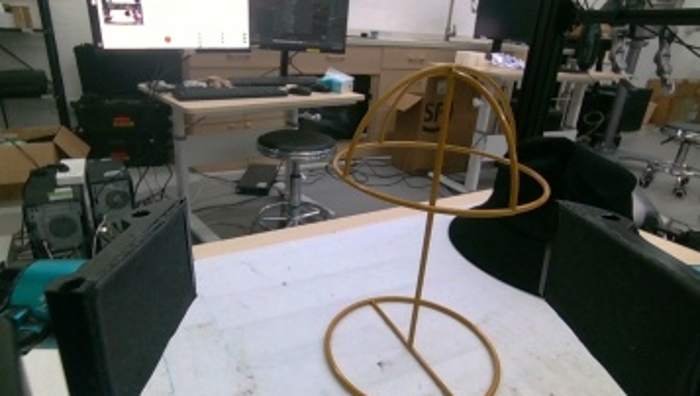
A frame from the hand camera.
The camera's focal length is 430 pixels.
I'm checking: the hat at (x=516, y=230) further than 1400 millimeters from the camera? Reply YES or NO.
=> NO
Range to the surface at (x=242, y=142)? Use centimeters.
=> 283.2 centimeters
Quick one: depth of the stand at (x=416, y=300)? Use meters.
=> 0.378 meters
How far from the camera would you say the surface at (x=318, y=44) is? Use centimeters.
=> 203.1 centimeters
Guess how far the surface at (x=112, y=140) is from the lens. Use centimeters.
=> 263.7 centimeters
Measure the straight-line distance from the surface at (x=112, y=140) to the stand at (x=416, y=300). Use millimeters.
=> 2795 millimeters
